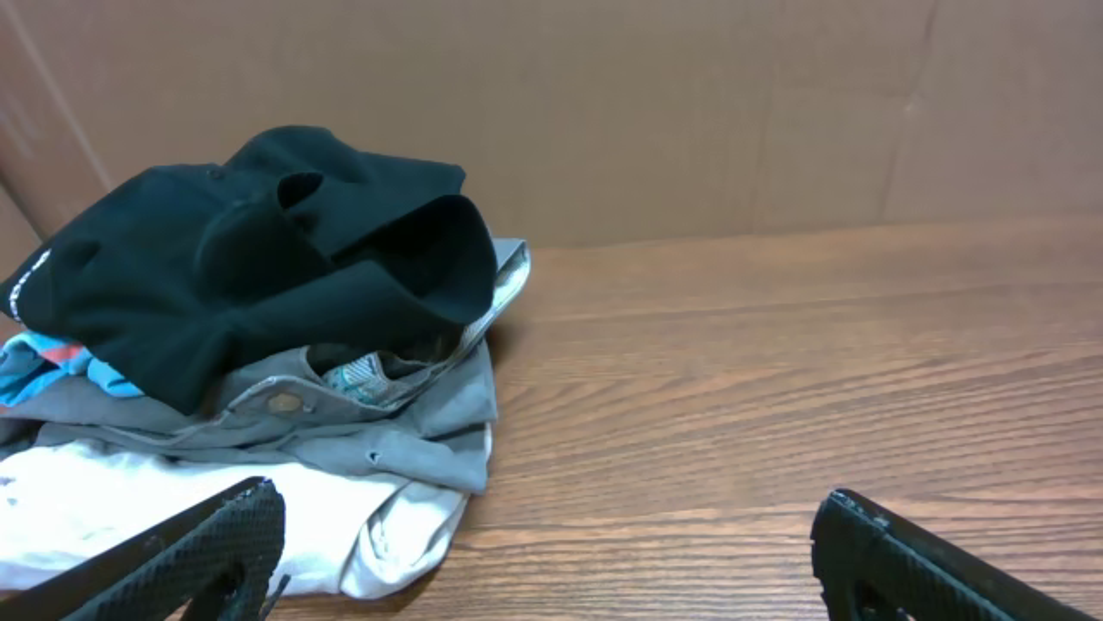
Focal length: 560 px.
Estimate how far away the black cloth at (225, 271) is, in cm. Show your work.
Real size ~ 23.6 cm
Edge pixels: (35, 330), (465, 199)
Apparent size = sqrt((465 - 35)**2 + (330 - 199)**2) = 450 px
Distance = focal length * real size / apparent size = 560 * 23.6 / 450 = 29.4 cm
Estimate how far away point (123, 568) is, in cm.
6.2
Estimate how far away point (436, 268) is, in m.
0.324
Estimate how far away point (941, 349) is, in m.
0.414
